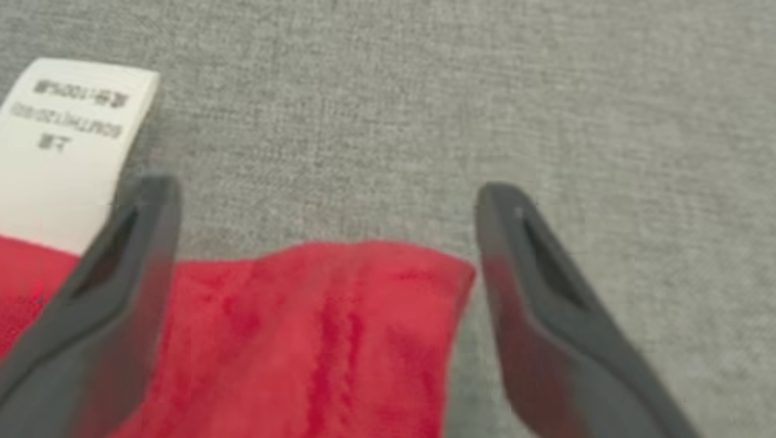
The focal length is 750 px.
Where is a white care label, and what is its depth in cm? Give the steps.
Position in the image: (54, 153)
Opposite edges: (15, 238), (85, 62)
Size in pixels = sqrt((85 - 15)^2 + (238 - 62)^2) = 189 px
Real size ≈ 3.0 cm
Distance from the camera = focal length * real size / size in pixels = 750 * 3.0 / 189 = 11.9 cm
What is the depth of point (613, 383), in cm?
7.4
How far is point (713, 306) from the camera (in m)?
0.12
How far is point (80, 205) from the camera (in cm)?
11.5
